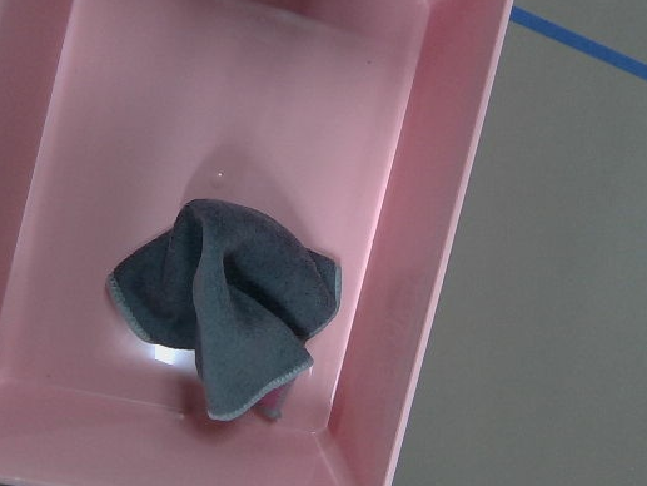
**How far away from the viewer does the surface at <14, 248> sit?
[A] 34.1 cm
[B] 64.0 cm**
A

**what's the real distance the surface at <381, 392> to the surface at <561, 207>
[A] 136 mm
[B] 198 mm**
B

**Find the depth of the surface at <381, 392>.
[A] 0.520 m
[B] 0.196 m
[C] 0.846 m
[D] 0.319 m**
D

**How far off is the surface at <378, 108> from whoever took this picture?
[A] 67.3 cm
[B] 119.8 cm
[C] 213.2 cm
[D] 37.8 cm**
D

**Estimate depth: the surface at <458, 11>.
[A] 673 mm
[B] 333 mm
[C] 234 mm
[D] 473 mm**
B

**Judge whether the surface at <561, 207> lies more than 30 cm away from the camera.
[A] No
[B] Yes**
B

